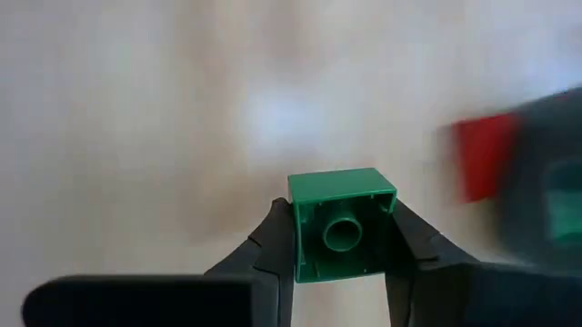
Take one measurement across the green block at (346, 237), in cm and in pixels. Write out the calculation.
True size ≈ 3.3 cm
Opposite edges: (341, 171), (349, 276)
Size in pixels = √((349 − 341)² + (276 − 171)²) = 105 px
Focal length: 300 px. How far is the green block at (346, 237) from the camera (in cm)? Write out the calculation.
Distance from the camera = focal length × true size / size in pixels = 300 × 3.3 / 105 = 9.4 cm
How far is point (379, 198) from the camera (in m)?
0.09
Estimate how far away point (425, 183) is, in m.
0.22
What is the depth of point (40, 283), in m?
0.15
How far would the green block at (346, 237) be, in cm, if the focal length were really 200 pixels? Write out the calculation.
Distance from the camera = focal length × true size / size in pixels = 200 × 3.3 / 105 = 6.3 cm
